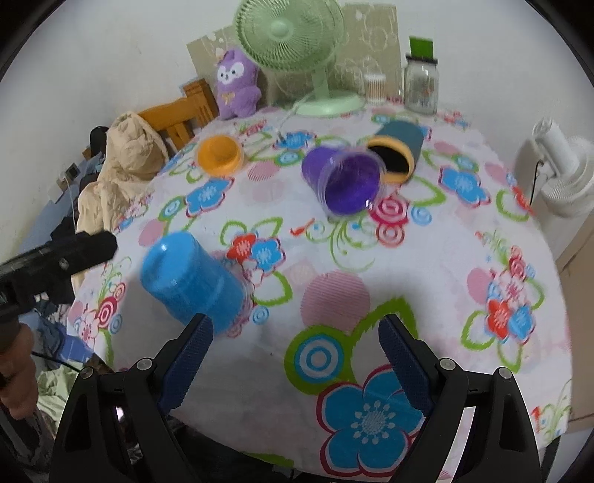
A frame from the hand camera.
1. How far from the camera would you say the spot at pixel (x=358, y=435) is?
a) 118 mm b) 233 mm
a
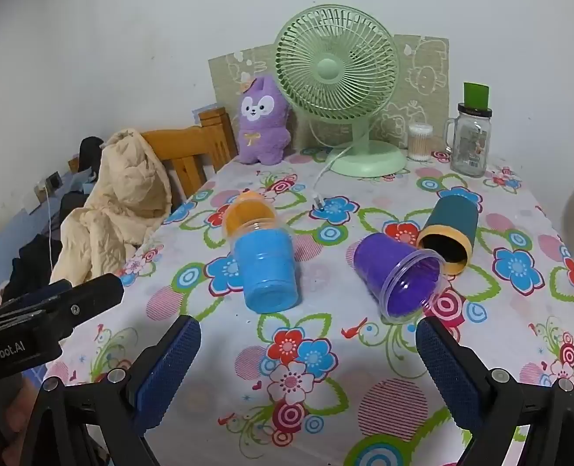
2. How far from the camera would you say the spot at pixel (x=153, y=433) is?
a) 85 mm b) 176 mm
b
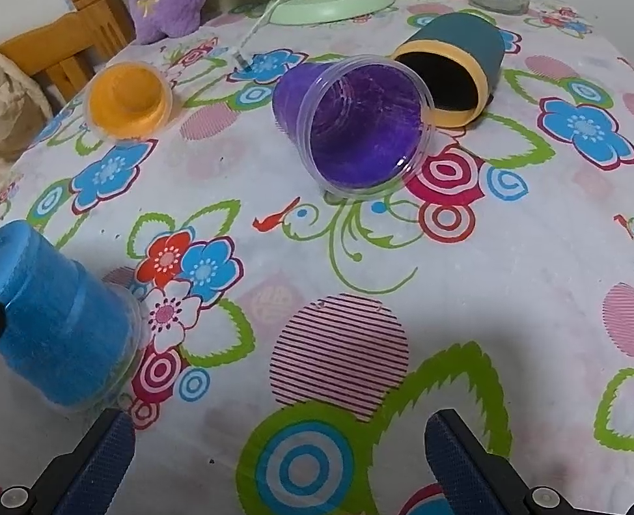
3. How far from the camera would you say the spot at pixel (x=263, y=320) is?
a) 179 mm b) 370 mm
a
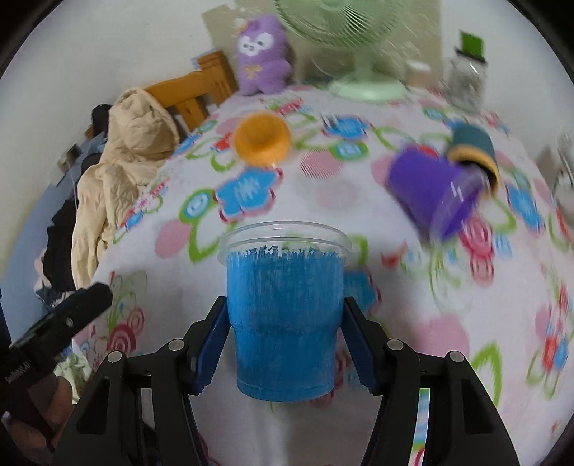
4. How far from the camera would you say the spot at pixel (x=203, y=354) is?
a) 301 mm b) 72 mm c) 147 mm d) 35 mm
b
